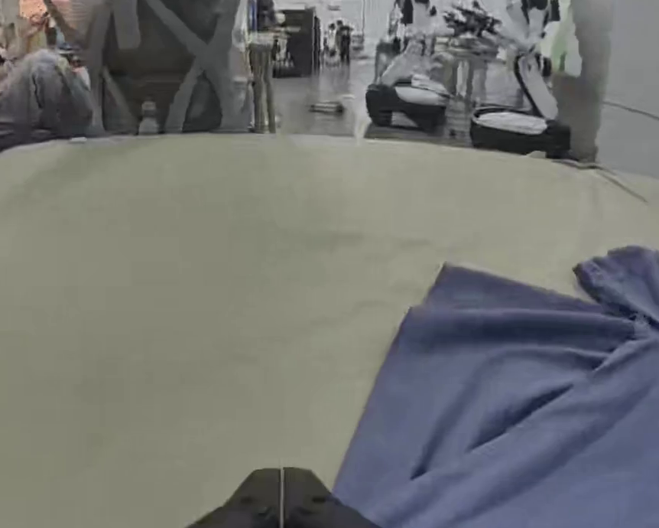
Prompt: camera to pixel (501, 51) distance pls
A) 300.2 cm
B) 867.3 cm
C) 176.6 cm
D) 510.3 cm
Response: A)

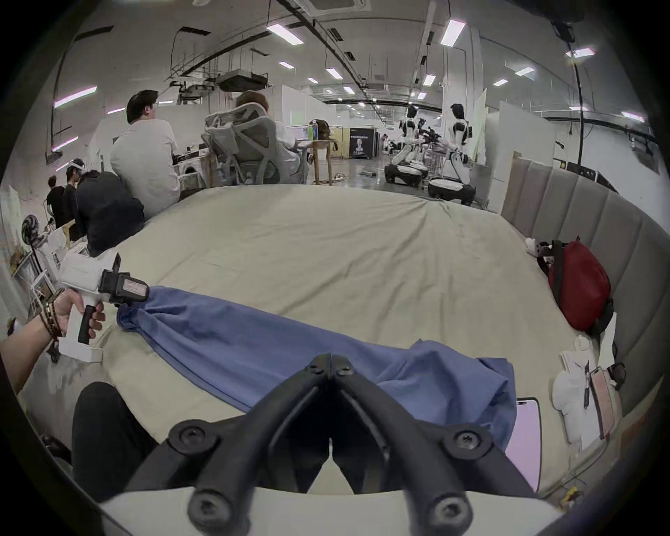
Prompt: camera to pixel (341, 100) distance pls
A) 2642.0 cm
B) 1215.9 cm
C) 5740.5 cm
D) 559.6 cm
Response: D)

